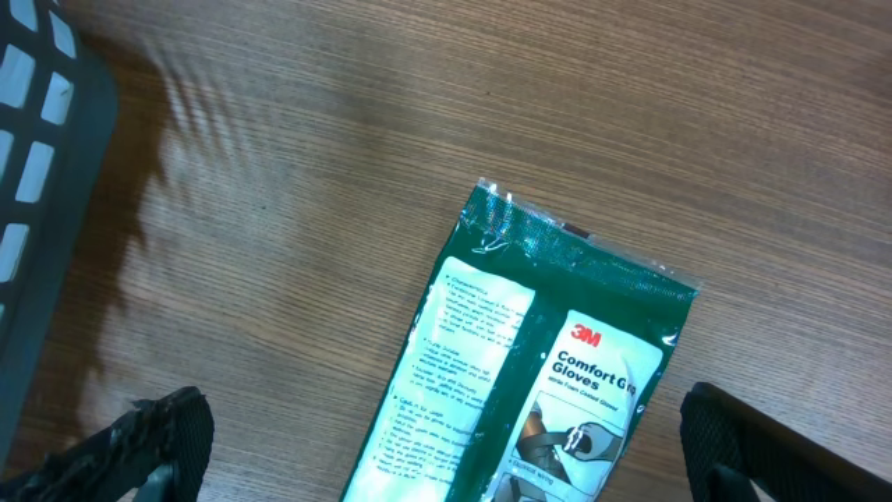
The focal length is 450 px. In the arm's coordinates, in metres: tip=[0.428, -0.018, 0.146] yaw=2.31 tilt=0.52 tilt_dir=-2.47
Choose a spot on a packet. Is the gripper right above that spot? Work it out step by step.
Packet: pixel (549, 321)
Going straight down, the gripper lands at: (435, 333)
Offset right in the image ≈ 0.061 m
Offset up in the image ≈ 0.006 m
Image right, in the arm's axes = (cos(yaw), sin(yaw)) = (cos(2.31), sin(2.31)) = (-0.674, 0.739)
Image up, in the arm's axes = (-sin(yaw), cos(yaw)) = (-0.739, -0.674)
Move = offset right × image right + offset up × image up = 0.061 × (-0.674, 0.739) + 0.006 × (-0.739, -0.674) = (-0.046, 0.041) m
Goal = tip + move = (0.428, -0.018) + (-0.046, 0.041) = (0.382, 0.023) m
Distance to move = √((-0.046)² + 0.041²) = 0.062 m
Lined up (within 0.02 m)? 0.062 ≥ 0.02, so no
